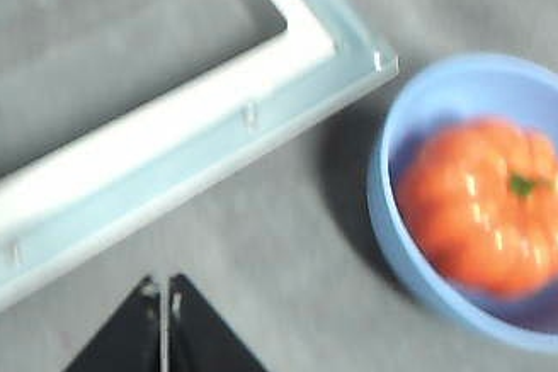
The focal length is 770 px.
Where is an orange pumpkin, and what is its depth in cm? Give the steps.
Pixel: (490, 206)
Edges: (450, 128), (542, 287)
Apparent size = √((542 - 450)² + (287 - 128)²) = 184 px
Actual size ≈ 7.9 cm
Depth = focal length × actual size / apparent size = 770 × 7.9 / 184 = 33.1 cm
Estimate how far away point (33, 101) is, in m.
0.374
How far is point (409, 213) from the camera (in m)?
0.356
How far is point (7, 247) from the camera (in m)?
0.301
